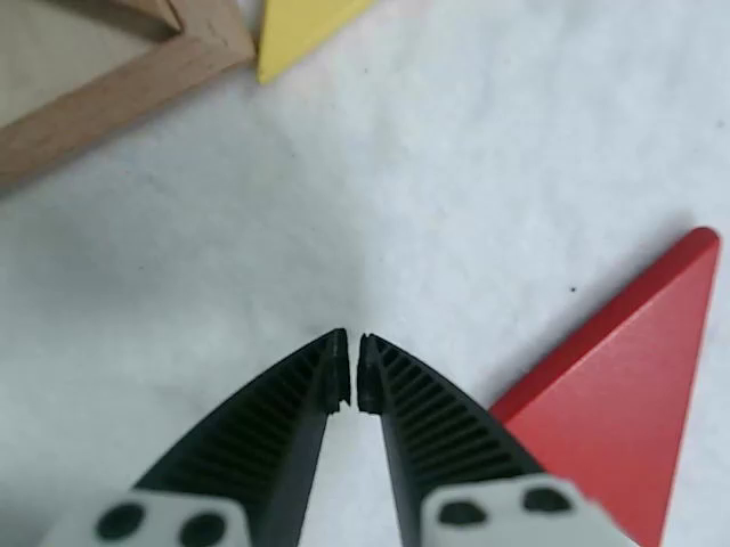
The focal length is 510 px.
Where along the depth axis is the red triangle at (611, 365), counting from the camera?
approx. 12.7 centimeters
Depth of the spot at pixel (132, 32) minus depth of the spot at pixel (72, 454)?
approx. -4.0 centimeters
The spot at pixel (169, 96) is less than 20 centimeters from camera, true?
yes
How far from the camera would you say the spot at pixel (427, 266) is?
approx. 12.5 centimeters
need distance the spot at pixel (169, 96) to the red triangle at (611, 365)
approx. 12.0 centimeters
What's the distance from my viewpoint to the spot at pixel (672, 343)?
approx. 12.4 centimeters
